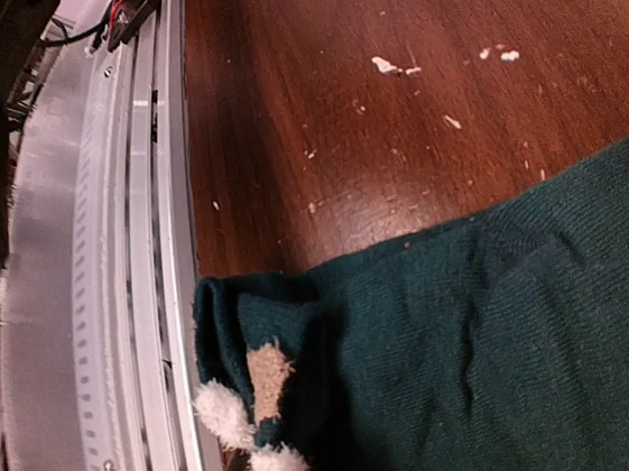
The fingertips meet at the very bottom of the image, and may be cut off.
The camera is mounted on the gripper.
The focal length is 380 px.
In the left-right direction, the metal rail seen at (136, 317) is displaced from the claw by 6.8cm left.
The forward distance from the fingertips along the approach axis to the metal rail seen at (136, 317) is 8.2cm.
